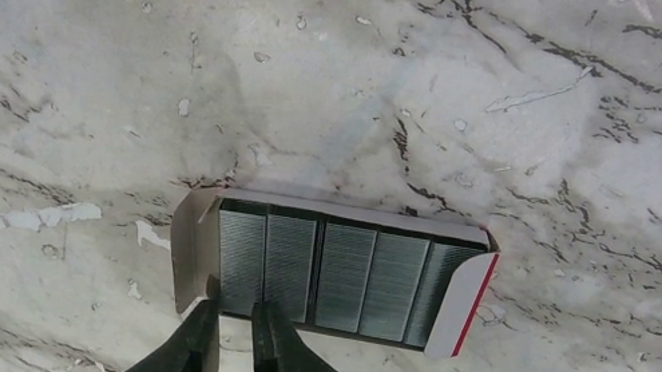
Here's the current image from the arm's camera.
What width must the gripper clear to close on the staples? No need to be exact. Spell it out.

Twelve millimetres.

how far apart the small open white box at (189, 244) and the staples at (345, 274)
No need to be exact. Spell it out.

Forty-four millimetres.

